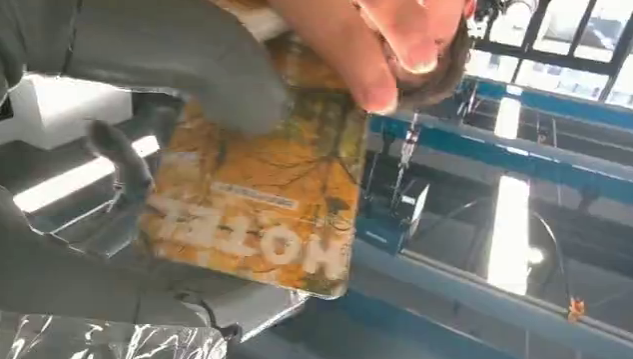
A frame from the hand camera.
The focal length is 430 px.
- distance camera to point (586, 328): 6.8 ft.
- distance camera to point (165, 171): 0.4 ft.
- distance camera to point (572, 339): 6.9 ft.
- distance camera to point (295, 152): 0.4 ft.
